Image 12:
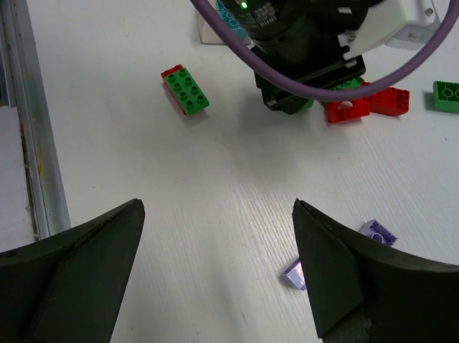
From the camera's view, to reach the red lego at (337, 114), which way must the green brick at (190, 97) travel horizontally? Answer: right
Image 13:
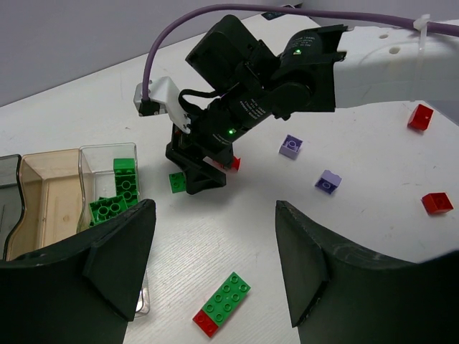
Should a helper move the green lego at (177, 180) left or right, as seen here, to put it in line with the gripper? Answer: right
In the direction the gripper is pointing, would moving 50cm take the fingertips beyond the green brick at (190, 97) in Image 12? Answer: Yes
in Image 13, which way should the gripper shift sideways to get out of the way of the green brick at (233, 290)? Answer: left
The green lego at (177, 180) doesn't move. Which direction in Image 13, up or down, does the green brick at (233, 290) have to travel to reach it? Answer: up
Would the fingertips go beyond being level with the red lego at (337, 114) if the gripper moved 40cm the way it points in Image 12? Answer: Yes
